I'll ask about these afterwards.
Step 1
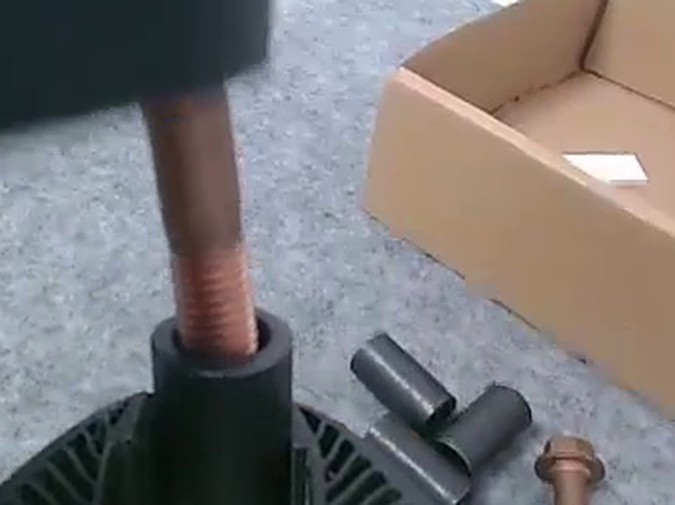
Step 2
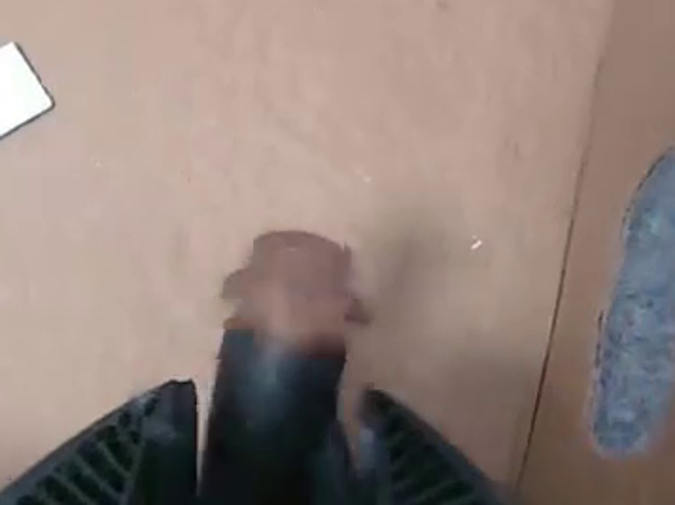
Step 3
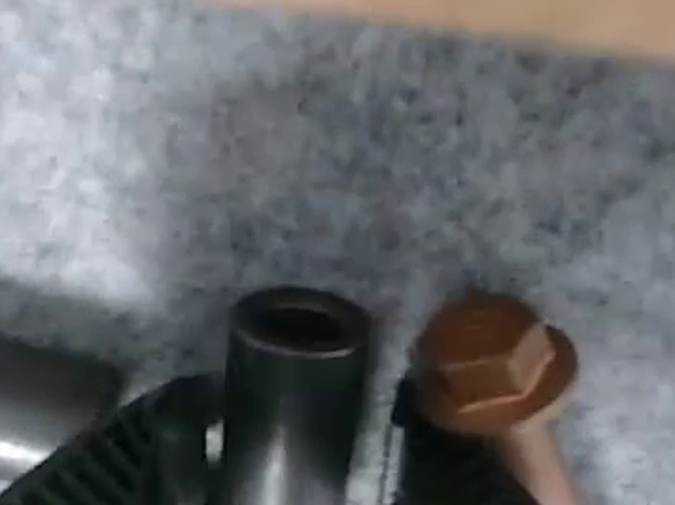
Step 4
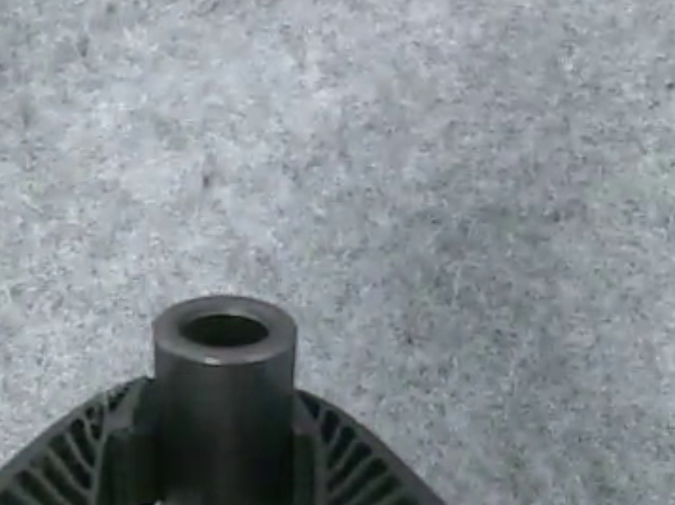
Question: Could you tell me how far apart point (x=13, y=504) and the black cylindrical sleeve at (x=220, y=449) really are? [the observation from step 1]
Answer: around 3.0 centimetres

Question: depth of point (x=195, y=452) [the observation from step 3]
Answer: around 11.2 centimetres

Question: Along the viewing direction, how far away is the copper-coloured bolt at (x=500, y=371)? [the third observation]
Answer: around 10.5 centimetres

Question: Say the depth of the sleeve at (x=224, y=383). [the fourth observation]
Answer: around 10.8 centimetres

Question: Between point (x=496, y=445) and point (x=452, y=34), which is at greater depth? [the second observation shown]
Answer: point (x=452, y=34)

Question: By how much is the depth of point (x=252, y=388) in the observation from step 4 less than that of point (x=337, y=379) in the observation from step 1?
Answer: 18.7 centimetres

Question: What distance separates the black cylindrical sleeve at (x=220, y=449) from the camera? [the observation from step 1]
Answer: around 11.6 centimetres

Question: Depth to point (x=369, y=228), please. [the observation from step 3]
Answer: around 11.3 centimetres

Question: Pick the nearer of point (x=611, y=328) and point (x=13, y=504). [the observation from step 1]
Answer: point (x=13, y=504)

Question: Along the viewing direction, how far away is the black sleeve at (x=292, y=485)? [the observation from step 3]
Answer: around 10.7 centimetres

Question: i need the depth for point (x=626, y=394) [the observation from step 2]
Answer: around 17.0 centimetres

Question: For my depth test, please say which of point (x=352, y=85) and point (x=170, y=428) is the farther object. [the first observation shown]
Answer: point (x=352, y=85)

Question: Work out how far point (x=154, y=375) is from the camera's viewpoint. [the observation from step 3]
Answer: around 12.0 centimetres

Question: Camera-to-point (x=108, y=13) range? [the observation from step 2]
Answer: around 19.0 centimetres

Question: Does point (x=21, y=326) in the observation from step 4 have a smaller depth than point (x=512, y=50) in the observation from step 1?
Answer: yep

